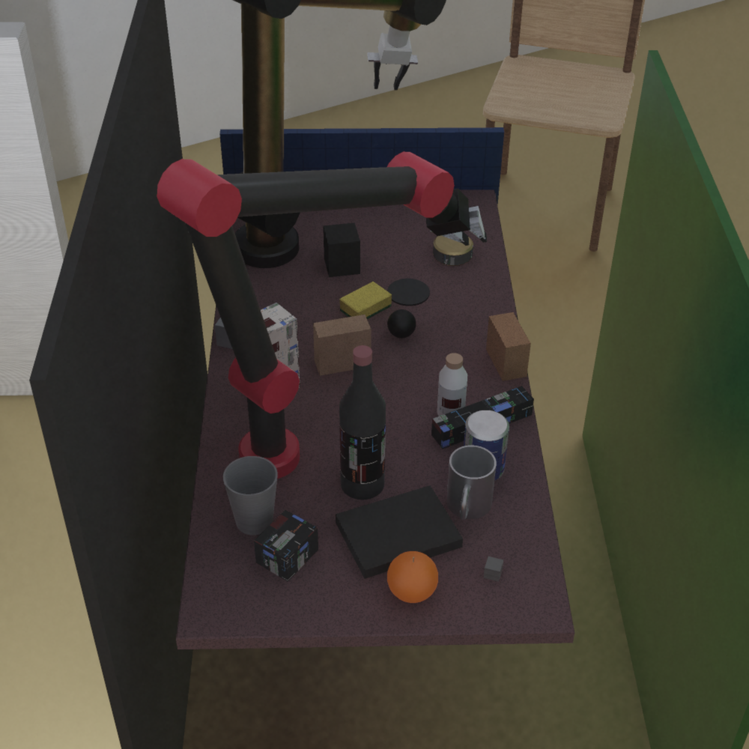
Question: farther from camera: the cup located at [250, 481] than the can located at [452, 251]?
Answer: no

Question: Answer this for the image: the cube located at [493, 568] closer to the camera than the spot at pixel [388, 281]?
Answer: yes

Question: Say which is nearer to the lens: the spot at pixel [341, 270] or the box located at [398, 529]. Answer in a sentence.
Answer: Between the spot at pixel [341, 270] and the box located at [398, 529], the one that comes first in depth is the box located at [398, 529].

